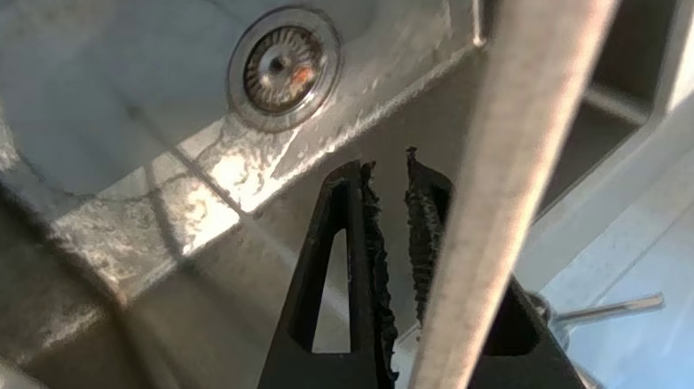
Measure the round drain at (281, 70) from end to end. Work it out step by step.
Real span ~ 11.3 cm
Edges: (254, 126), (312, 10)
Span in pixels = sqrt((312 - 254)**2 + (126 - 10)**2) = 130 px
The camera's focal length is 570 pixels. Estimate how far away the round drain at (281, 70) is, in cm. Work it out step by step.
Depth = focal length * real span / span in pixels = 570 * 11.3 / 130 = 49.5 cm
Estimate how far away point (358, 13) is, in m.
0.52
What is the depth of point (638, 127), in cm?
53.4
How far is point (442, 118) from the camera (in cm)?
58.6
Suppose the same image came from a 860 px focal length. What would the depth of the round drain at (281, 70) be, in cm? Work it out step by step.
Depth = focal length * real span / span in pixels = 860 * 11.3 / 130 = 74.8 cm
